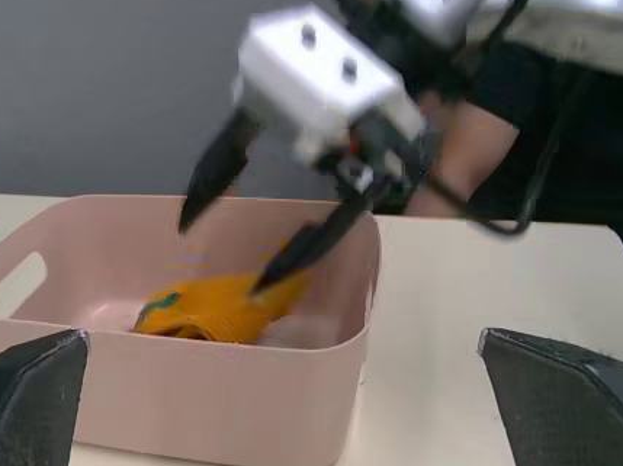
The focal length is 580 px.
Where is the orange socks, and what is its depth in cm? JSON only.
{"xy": [212, 308], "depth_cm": 35.8}
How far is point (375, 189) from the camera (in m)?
0.23
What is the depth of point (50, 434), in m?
0.08
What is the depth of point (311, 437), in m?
0.29
